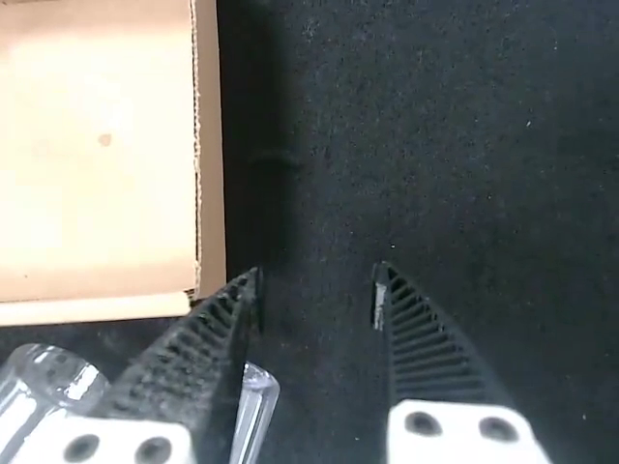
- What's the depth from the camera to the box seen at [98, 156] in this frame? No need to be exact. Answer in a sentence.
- The distance from the camera to the box seen at [98, 156] is 189 mm.
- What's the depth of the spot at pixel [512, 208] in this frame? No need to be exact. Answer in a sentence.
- The distance from the camera to the spot at pixel [512, 208] is 178 mm.
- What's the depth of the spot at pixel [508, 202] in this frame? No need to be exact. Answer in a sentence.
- The distance from the camera to the spot at pixel [508, 202] is 179 mm.
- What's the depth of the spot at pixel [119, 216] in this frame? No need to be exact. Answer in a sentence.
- The distance from the camera to the spot at pixel [119, 216] is 185 mm.
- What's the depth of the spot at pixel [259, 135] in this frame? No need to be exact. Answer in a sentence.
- The distance from the camera to the spot at pixel [259, 135] is 188 mm.
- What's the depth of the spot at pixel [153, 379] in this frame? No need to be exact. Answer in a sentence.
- The distance from the camera to the spot at pixel [153, 379] is 91 mm.
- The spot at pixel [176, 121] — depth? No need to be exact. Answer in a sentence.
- The spot at pixel [176, 121] sits 189 mm from the camera.
